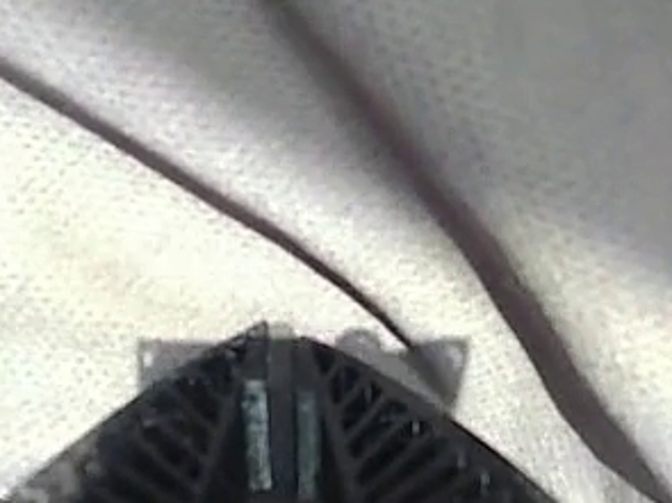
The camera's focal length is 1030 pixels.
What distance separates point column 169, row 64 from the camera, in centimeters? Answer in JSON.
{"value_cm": 11.4}
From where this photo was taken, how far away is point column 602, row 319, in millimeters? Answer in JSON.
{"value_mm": 119}
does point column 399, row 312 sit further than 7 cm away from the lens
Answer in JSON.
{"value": true}
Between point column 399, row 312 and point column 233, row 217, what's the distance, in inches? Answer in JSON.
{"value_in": 0.9}
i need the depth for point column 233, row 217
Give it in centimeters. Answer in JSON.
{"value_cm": 12.2}
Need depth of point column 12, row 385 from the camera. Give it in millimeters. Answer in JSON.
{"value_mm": 128}
